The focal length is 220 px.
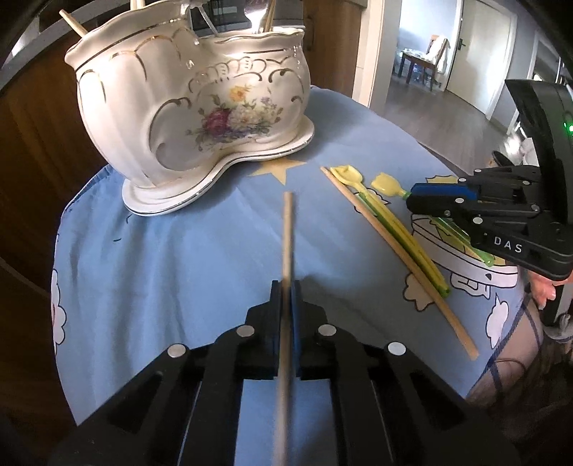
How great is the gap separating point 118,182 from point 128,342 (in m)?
0.161

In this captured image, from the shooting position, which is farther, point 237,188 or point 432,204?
point 237,188

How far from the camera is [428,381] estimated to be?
0.047 metres

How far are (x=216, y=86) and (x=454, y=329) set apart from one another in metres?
0.220

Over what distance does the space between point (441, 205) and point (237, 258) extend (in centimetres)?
15.1

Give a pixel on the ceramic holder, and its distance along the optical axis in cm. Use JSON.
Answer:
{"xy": [186, 104], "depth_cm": 9.8}

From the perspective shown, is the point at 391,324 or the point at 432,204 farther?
the point at 432,204

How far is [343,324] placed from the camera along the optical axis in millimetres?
116

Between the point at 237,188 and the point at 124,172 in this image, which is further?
the point at 237,188

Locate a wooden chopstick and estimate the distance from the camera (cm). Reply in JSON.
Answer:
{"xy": [287, 229], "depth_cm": 15.2}

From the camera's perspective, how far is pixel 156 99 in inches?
3.29

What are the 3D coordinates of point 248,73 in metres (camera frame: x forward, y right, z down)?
(0.110, -0.022, -0.101)

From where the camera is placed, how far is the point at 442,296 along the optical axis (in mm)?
120

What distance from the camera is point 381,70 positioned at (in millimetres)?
809

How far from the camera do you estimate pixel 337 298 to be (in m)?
0.125

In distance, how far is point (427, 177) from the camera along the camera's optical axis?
0.186 m

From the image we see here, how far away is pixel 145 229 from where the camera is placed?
0.497 feet

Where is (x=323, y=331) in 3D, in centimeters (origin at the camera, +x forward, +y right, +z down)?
(7.8, 1.5, 3.7)

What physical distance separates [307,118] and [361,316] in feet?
0.612
